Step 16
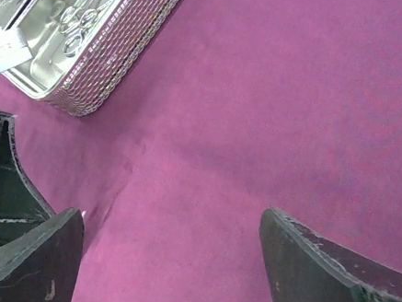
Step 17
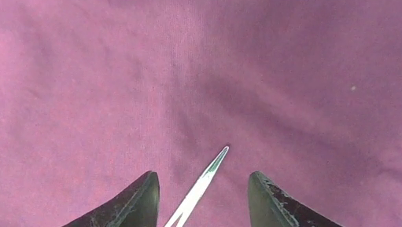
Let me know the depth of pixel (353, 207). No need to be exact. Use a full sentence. The z-distance from the camera to pixel (353, 207) is 0.21 meters.
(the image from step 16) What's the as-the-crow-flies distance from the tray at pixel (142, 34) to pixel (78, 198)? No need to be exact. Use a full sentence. The distance separating the tray at pixel (142, 34) and pixel (78, 198) is roughly 0.18 meters.
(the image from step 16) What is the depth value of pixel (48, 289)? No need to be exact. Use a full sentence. The camera is separated from pixel (48, 289) by 0.10 meters.
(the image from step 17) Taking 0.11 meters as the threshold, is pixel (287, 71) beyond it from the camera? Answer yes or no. yes
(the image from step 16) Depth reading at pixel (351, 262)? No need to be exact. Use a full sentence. Measured from the camera, pixel (351, 262) is 0.09 meters away.
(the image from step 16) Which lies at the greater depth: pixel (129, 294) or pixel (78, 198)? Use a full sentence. Of pixel (129, 294) and pixel (78, 198), the more distant from the viewpoint is pixel (78, 198).
